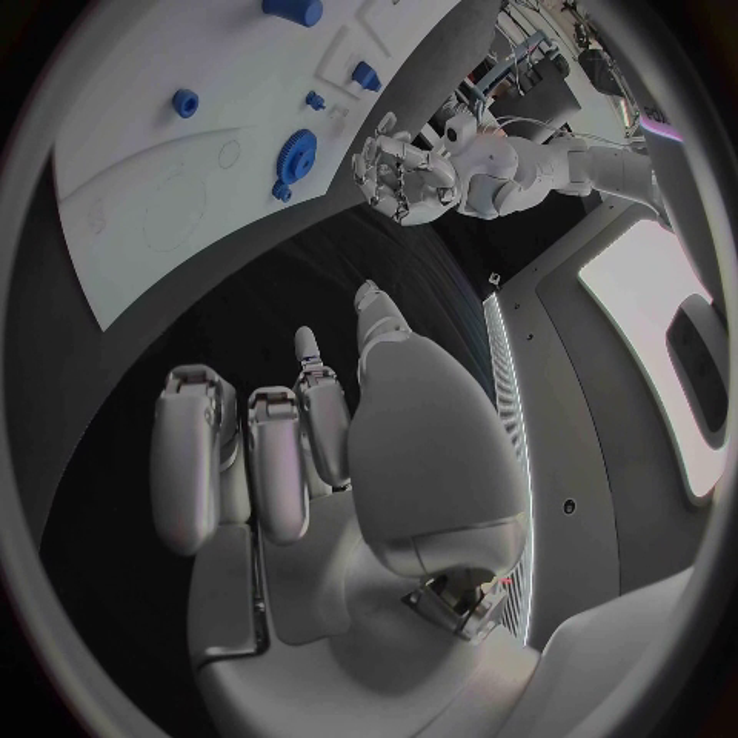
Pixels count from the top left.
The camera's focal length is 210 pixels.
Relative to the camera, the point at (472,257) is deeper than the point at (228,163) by 2.405 meters.
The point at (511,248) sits 2.364 meters from the camera.
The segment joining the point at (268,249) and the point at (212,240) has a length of 0.161 meters.
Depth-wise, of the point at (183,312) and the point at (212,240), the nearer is the point at (212,240).
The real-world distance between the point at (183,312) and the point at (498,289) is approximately 3.565 meters.
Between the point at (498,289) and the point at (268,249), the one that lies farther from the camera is the point at (498,289).
